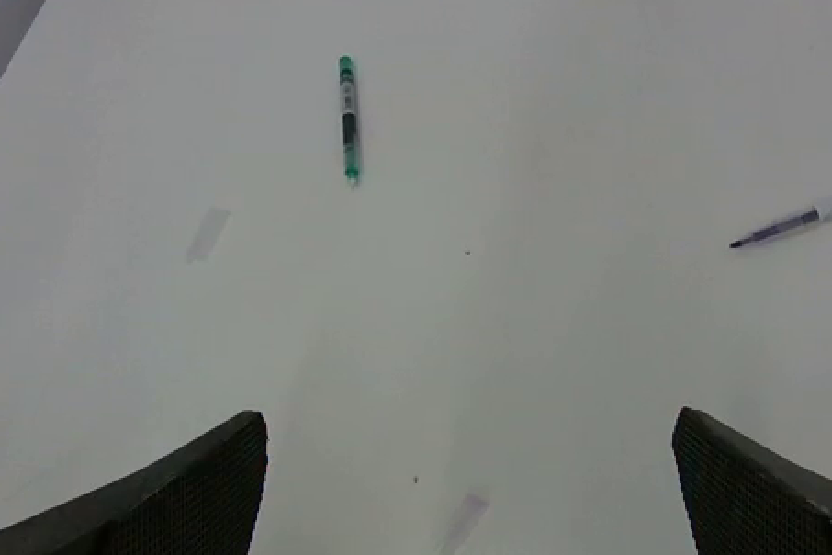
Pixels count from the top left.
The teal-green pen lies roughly 39.1 centimeters from the fingertips.
